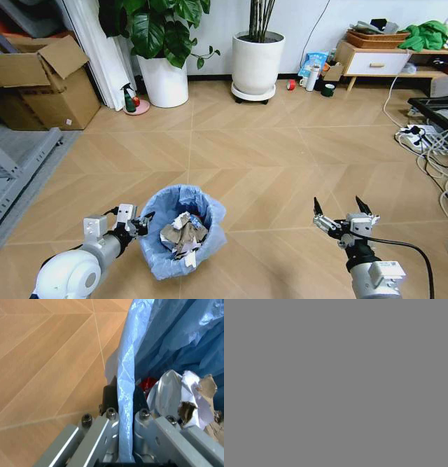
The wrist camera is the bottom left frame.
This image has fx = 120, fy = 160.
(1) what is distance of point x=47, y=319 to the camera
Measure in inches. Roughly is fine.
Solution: About 22 inches.
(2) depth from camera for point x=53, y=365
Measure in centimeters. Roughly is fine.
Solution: About 48 centimeters.
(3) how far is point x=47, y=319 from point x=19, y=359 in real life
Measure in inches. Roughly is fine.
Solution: About 8 inches.
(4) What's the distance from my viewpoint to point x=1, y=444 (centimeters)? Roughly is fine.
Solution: About 35 centimeters.
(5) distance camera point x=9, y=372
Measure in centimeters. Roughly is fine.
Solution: About 44 centimeters.
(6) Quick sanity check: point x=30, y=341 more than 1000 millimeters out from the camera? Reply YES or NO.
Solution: NO.
